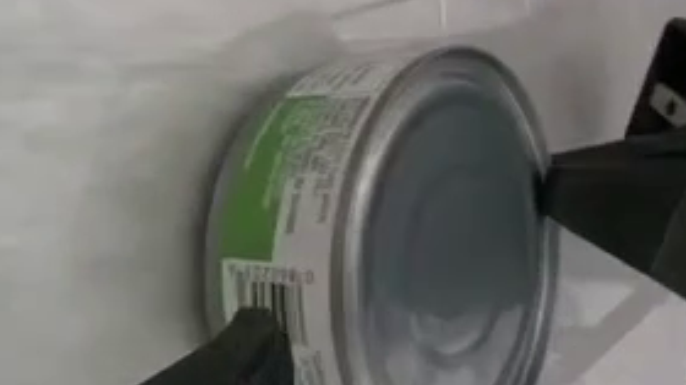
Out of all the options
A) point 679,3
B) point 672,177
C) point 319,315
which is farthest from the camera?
point 679,3

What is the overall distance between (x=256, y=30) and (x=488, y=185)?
0.188ft

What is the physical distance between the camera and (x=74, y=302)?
132 mm

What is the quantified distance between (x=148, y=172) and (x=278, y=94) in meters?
0.032

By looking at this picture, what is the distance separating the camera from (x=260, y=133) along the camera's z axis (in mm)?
149

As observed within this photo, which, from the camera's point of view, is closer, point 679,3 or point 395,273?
point 395,273

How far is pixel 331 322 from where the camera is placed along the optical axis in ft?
0.419

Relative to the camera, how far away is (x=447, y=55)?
15.1cm

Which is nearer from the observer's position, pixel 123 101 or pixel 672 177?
pixel 123 101

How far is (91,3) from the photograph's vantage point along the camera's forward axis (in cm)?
13.4

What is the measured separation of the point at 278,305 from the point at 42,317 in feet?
0.119

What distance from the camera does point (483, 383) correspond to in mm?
165

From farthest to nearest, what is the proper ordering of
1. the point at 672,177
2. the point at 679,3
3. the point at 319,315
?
1. the point at 679,3
2. the point at 672,177
3. the point at 319,315

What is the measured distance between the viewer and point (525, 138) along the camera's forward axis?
0.592 feet

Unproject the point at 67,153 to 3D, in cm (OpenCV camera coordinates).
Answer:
(-4.3, -0.6, 13.1)

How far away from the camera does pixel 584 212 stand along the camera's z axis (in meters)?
0.183

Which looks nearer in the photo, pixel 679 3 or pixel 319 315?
pixel 319 315

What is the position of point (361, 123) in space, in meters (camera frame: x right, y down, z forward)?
(0.003, -0.012, 0.135)

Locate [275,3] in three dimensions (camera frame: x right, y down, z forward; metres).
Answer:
(-0.013, -0.039, 0.166)

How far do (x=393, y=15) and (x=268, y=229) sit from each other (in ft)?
0.271

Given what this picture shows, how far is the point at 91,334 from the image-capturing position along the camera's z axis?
0.440 feet

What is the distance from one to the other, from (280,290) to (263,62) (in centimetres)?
5.3

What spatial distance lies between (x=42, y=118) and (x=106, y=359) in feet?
0.134
